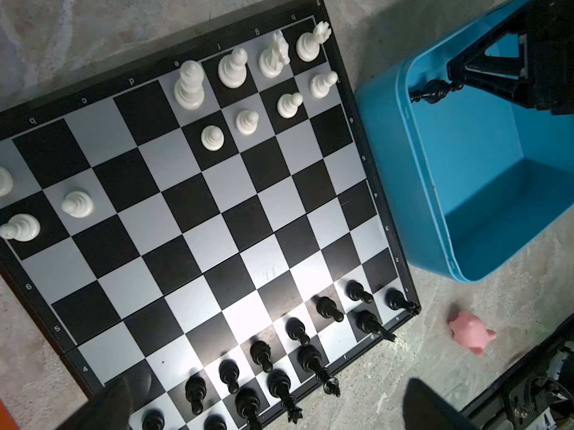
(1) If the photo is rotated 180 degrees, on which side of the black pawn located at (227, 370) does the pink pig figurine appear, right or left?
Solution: left
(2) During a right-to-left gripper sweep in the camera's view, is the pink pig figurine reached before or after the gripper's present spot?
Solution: before
